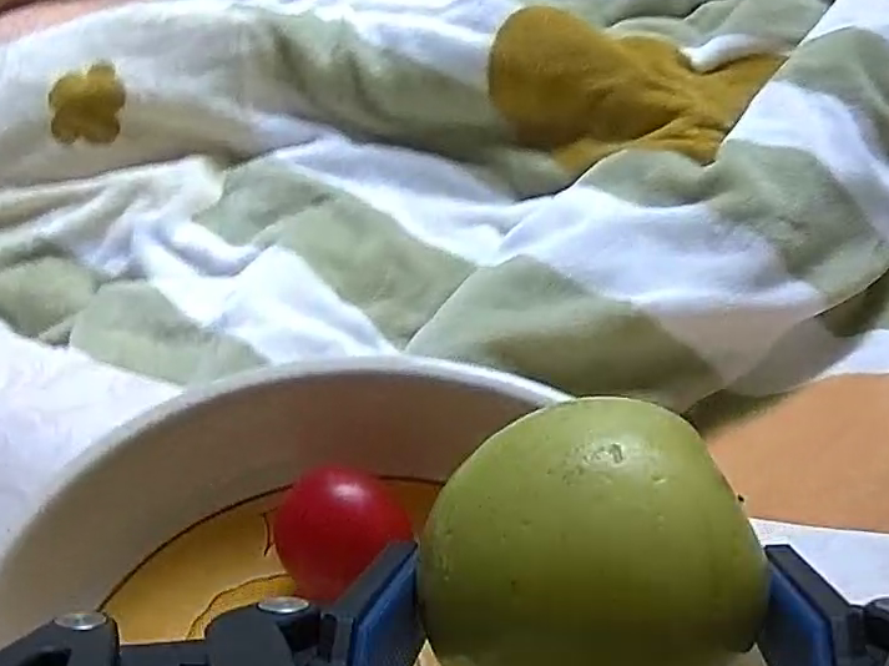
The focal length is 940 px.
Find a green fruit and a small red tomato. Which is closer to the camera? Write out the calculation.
Green fruit: at (587, 556), depth ~ 11.2 cm
Small red tomato: at (338, 518), depth ~ 19.4 cm
Comparison: 11.2 < 19.4
Closer to the camera: green fruit
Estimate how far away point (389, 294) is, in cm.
49.5
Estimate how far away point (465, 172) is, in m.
0.562
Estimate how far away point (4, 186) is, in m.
0.558
